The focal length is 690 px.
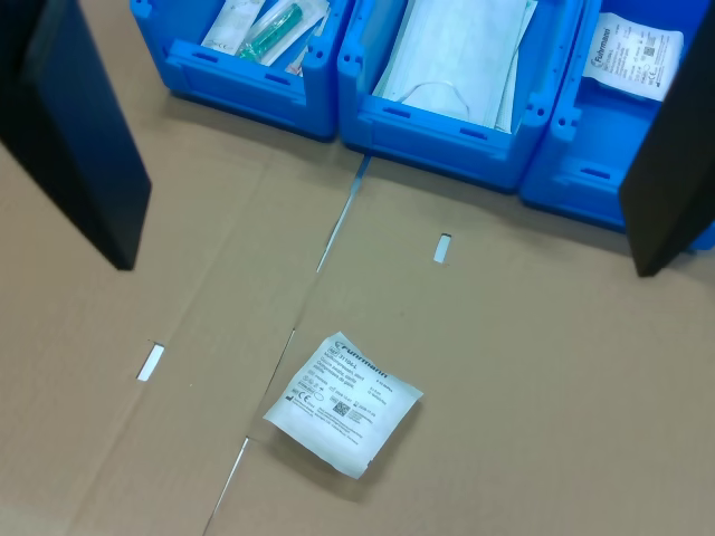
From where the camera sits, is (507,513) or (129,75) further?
(129,75)

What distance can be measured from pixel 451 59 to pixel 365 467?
13.83 inches

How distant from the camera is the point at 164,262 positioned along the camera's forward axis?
50.3 cm

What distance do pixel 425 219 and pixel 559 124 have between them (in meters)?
0.129

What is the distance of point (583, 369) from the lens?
48.5cm

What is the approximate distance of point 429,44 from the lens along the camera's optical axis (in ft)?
1.944

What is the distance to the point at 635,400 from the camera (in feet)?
1.560

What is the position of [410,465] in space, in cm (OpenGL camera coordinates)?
(3.2, -12.7, -44.0)

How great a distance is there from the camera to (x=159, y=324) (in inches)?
18.78

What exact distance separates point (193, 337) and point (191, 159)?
159mm

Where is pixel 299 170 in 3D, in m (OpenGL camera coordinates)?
(-0.049, 0.078, -0.557)

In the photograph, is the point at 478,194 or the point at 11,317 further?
the point at 478,194

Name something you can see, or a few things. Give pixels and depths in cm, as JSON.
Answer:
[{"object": "small white cotton packet", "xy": [344, 403], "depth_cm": 42.6}, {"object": "bin", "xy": [580, 168], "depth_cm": 49.9}, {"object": "white square packet", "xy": [632, 56], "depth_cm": 57.3}]

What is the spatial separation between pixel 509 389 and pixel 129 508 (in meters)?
0.254

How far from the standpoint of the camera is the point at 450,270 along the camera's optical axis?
0.518 m

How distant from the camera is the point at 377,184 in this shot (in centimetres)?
55.5

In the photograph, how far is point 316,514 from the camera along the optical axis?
0.420m

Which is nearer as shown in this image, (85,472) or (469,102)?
(85,472)
